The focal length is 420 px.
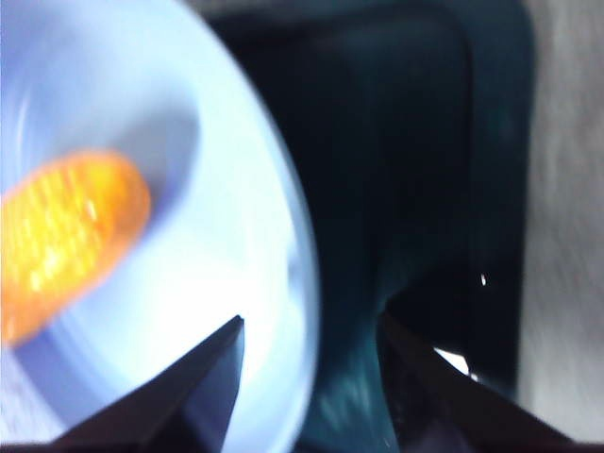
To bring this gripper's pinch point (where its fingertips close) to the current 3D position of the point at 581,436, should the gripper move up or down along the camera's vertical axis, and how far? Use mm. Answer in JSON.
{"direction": "down", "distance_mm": 24}

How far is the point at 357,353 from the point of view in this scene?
0.441 ft

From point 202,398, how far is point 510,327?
3.01 inches

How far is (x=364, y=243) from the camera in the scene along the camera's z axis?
124mm

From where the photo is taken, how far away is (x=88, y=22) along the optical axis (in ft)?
0.52

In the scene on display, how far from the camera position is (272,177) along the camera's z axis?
134mm

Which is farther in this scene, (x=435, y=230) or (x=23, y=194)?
(x=23, y=194)

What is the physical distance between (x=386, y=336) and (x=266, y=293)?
0.05m

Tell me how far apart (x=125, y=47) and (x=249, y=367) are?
124 millimetres

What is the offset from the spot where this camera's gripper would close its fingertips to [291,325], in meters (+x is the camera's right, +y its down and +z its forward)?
(-0.007, 0.004, 0.019)

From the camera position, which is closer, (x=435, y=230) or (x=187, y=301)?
(x=435, y=230)

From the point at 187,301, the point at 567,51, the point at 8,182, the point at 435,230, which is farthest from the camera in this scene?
the point at 8,182

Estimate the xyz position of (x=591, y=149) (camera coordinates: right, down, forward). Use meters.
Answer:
(0.061, -0.016, 0.093)

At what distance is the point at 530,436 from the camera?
6.6 cm

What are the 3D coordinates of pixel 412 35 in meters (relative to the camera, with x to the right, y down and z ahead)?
(0.025, -0.046, 0.103)

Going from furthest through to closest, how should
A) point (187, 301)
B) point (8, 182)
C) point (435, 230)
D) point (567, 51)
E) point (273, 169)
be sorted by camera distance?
point (8, 182) > point (187, 301) > point (273, 169) > point (435, 230) > point (567, 51)

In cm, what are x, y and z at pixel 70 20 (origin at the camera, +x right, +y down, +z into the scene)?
(-9.2, -7.9, 16.4)

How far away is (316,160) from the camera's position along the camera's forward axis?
126 millimetres

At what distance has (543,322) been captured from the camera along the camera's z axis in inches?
4.18

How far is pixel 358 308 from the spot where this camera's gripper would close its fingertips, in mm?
16

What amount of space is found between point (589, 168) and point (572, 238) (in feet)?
0.05

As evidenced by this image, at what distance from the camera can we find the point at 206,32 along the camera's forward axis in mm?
133

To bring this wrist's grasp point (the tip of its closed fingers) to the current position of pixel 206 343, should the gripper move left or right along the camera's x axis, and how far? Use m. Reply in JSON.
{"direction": "left", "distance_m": 0.025}

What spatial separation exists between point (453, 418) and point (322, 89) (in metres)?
0.09

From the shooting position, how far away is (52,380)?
0.21 metres

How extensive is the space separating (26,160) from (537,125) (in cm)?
21.4
